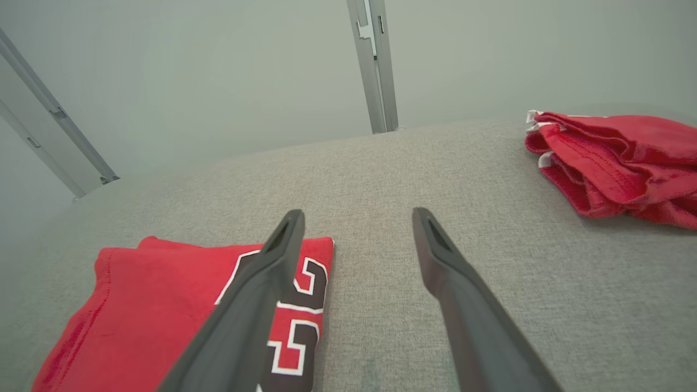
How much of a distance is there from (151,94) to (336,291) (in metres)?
0.88

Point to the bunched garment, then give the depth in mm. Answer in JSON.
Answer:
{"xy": [615, 164], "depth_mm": 182}

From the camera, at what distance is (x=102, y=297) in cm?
21.8

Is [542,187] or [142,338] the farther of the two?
[542,187]

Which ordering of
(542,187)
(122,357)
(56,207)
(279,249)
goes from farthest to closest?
1. (56,207)
2. (542,187)
3. (122,357)
4. (279,249)

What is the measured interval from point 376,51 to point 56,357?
69.8cm

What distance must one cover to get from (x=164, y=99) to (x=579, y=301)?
976 mm

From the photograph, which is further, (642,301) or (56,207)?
(56,207)

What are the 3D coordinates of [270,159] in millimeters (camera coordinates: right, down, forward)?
(-127, -58, 440)

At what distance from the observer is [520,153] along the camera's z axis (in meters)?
0.30

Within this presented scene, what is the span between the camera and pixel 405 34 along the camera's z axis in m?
0.60

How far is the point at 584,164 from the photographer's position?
196 millimetres

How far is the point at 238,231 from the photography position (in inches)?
11.44

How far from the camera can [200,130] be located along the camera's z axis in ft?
2.68

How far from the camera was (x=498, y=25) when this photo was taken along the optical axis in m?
0.56

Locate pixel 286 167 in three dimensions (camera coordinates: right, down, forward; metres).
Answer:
(-0.091, -0.039, 0.394)

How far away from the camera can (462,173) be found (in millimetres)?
286
